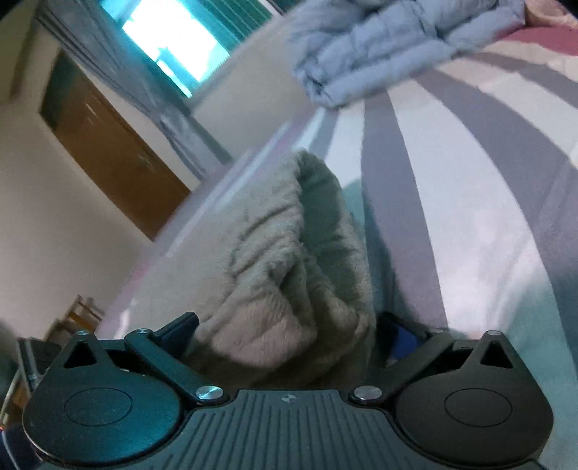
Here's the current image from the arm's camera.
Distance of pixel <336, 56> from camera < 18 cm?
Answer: No.
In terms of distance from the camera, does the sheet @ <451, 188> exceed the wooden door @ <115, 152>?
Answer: No.
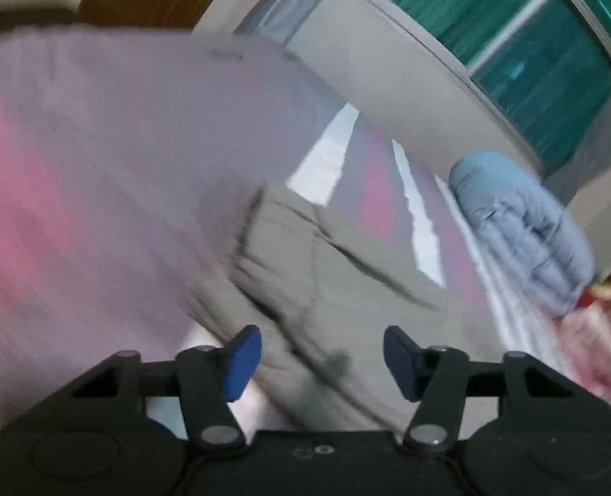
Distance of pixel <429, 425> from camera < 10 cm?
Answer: Yes.
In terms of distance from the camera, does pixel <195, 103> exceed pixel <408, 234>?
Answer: No.
